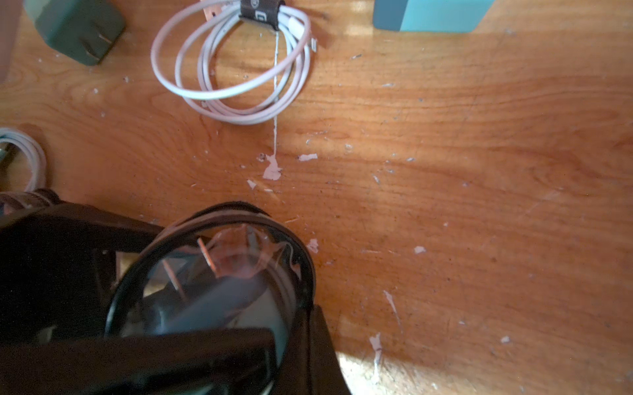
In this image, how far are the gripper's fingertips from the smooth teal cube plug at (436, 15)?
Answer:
The smooth teal cube plug at (436, 15) is 5.3 inches away.
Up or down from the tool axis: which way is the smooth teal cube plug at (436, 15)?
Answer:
To aim directly at the smooth teal cube plug at (436, 15), the end effector must shift, in its own frame, up.
